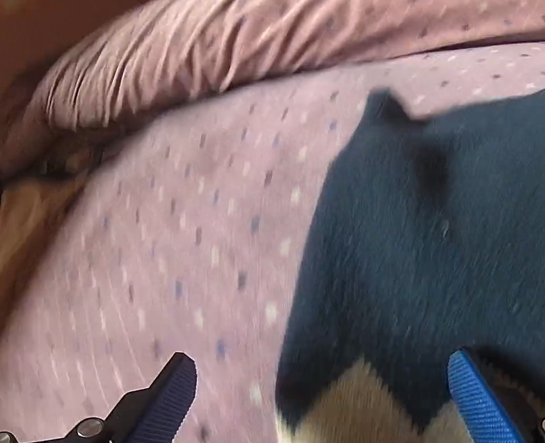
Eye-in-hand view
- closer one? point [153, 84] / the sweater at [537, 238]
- Going with the sweater at [537, 238].
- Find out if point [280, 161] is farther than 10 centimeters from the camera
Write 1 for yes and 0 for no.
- 1
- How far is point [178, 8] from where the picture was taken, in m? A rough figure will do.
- About 0.45 meters.
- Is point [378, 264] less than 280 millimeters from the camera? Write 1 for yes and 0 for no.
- 1
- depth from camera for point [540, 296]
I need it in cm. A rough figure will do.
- Maybe 10 centimeters.
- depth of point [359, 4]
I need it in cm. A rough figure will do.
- I'd estimate 35 centimeters.
